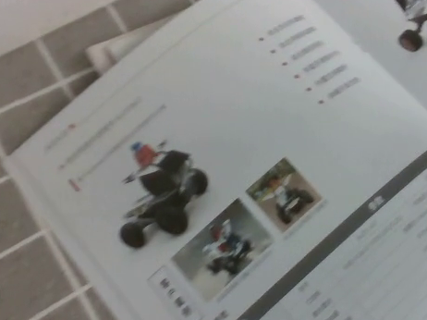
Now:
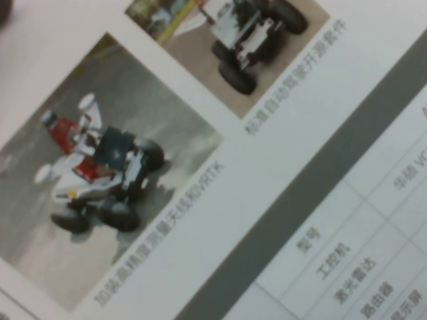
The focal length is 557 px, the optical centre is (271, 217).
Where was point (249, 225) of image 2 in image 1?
[282, 276]
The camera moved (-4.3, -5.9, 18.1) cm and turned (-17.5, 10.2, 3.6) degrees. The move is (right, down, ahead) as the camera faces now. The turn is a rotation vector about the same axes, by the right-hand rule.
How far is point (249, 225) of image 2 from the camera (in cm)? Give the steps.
Same point in image 1: (282, 276)
Lens distortion: small
With the camera's turn undone = (282, 276) rotated by (17.5, -10.2, -3.6) degrees = (179, 106)
Shift in y = 106 - 225 = -119 px
Pixels from centre = 106 - 217 = -111 px
Depth = (focal length · move down - pixels from centre · move ahead) / shift = (557 · (-5.9) - (-111) · 18.1) / (-119) = (-3286.3 - (-2009.1)) / (-119) = -1277.2 / (-119) = 10.7 cm
